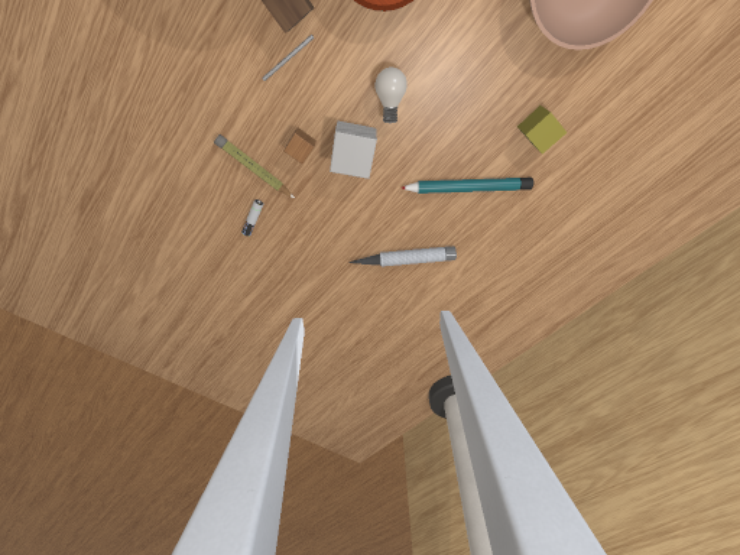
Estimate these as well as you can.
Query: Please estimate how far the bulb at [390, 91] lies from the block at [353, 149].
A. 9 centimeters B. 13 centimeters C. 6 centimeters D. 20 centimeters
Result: C
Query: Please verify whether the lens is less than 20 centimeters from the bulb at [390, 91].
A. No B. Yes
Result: A
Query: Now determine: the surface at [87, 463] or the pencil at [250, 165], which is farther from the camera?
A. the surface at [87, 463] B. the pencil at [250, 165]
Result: A
